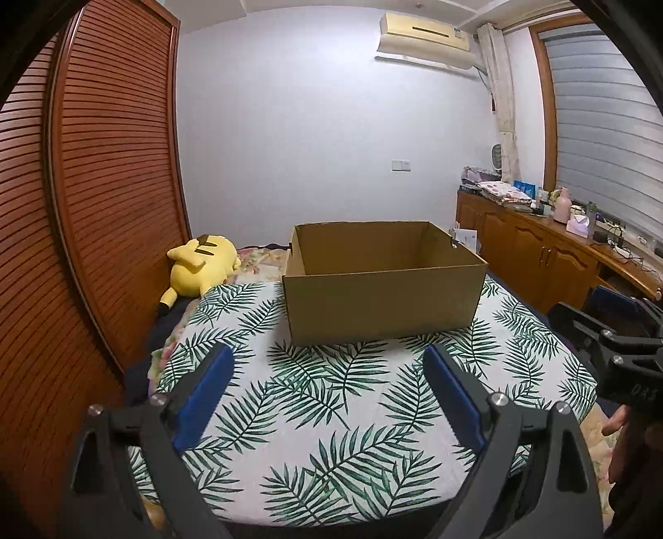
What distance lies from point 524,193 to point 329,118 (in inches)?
66.59

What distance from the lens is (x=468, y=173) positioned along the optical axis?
191.6 centimetres

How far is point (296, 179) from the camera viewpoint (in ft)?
6.579

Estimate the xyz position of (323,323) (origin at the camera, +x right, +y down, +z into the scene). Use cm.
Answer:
(-0.9, 7.0, 36.3)

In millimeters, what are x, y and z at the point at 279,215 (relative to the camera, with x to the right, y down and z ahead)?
(-435, -516, 2135)

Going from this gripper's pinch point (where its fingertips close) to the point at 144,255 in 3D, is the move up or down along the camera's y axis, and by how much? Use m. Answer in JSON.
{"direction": "up", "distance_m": 0.108}

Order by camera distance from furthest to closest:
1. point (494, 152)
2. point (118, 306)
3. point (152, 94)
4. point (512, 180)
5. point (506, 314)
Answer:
point (494, 152), point (512, 180), point (152, 94), point (118, 306), point (506, 314)

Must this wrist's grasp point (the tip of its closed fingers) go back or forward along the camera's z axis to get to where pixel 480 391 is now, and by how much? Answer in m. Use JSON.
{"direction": "back", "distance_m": 0.057}

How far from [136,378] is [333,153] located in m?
1.996

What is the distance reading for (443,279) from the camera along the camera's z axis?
34.3 cm

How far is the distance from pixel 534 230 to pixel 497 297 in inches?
49.22

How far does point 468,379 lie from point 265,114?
7.163 feet

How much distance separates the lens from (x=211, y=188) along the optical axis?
6.397 feet

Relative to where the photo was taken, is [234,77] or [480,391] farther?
[234,77]

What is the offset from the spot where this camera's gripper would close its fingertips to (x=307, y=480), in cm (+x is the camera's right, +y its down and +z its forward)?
(-2.2, 17.1, 6.3)

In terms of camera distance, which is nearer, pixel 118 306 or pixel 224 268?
pixel 118 306

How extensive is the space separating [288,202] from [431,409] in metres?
2.042

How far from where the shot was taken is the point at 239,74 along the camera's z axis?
1.507 meters

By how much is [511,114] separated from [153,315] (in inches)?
108.67

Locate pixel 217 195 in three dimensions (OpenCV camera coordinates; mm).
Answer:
(-972, -694, 1983)

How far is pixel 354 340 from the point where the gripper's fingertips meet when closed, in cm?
26.5

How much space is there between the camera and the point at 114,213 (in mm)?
583

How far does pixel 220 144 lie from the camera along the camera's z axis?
5.850 ft

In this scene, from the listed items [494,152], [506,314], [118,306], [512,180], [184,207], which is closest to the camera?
[506,314]

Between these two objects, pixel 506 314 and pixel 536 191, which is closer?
pixel 506 314

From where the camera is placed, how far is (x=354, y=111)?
176.9 cm

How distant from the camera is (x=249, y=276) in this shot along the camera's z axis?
116.9 centimetres
